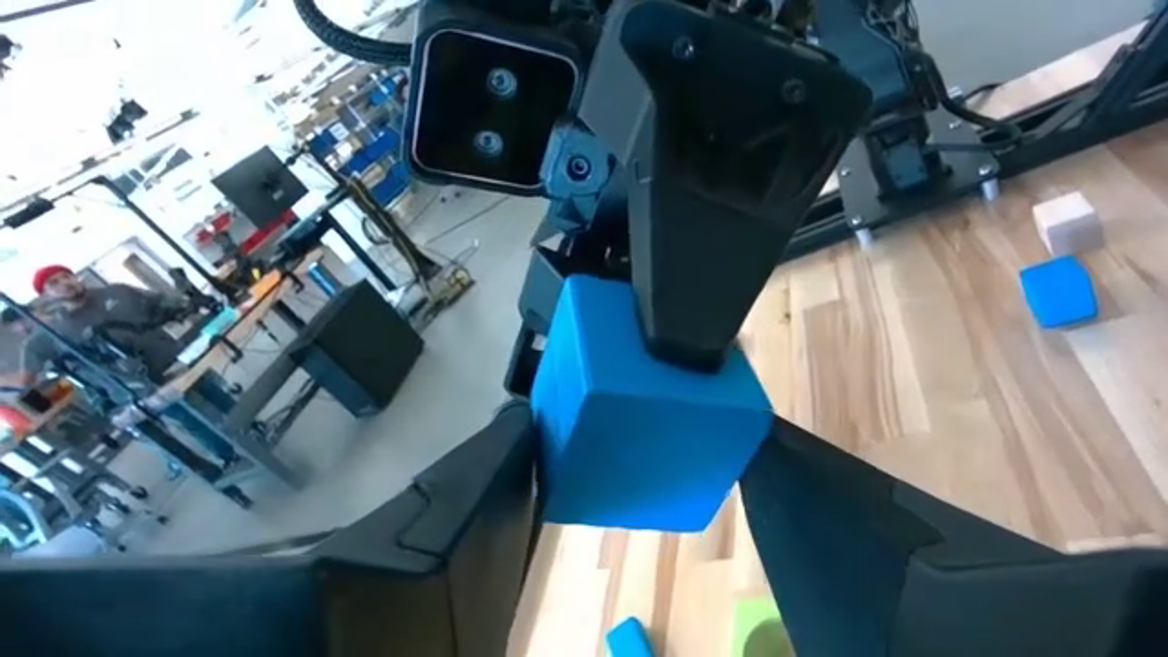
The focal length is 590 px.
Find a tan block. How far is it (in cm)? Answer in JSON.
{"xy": [1068, 225], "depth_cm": 40.4}
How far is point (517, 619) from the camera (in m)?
0.463
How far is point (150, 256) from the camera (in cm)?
403.7
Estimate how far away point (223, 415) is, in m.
3.217
